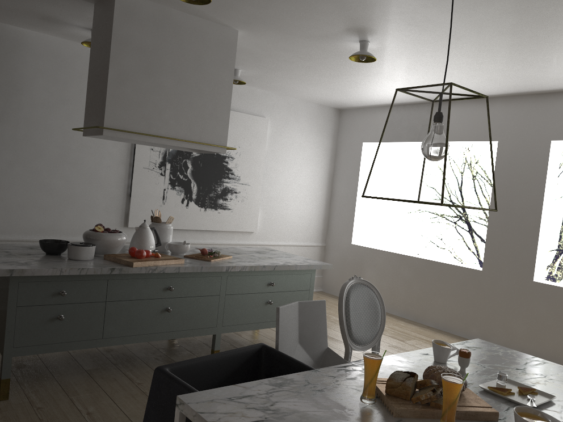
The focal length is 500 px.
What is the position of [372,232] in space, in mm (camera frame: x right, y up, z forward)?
(1173, -283, 6530)

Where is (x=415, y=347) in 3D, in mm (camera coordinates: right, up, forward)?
(1179, -1209, 4444)

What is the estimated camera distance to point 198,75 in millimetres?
3471

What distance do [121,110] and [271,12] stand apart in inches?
44.5

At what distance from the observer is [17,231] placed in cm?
430

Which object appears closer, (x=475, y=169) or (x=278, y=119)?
(x=475, y=169)

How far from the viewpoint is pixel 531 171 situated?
15.0 ft

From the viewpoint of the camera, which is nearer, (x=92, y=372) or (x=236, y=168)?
(x=92, y=372)

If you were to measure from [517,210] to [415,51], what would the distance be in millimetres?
1923

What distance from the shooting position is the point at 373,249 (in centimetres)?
597

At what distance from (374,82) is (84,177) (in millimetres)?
2849

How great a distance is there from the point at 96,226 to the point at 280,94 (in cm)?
331

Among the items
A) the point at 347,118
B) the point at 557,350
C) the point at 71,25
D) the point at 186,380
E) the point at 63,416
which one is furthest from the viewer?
the point at 347,118

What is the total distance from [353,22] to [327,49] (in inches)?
26.6

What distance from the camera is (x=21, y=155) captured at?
4266 mm

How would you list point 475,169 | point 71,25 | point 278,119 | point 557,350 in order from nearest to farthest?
point 71,25 → point 557,350 → point 475,169 → point 278,119

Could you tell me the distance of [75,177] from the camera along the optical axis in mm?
4561

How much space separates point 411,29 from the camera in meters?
3.24

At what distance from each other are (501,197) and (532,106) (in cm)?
87

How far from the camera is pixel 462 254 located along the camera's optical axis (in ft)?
18.1

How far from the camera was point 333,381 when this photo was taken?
1.85m

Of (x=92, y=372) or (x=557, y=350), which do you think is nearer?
(x=92, y=372)

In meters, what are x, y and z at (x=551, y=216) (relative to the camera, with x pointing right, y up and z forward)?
(2.47, -0.05, 4.61)
